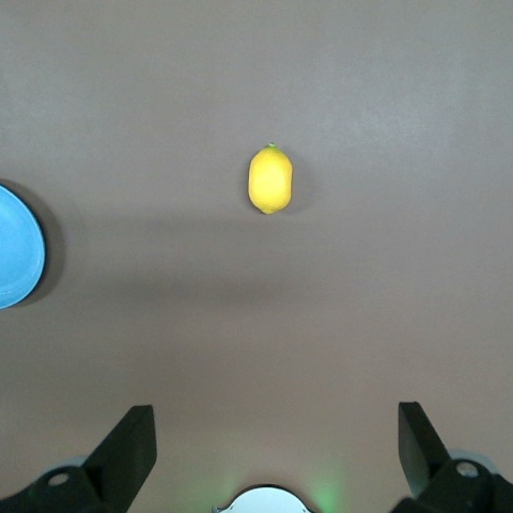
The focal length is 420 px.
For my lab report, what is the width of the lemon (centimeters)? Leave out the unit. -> 5.5
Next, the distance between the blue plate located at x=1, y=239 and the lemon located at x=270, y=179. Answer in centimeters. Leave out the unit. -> 41.8
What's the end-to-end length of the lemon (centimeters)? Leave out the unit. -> 9.3
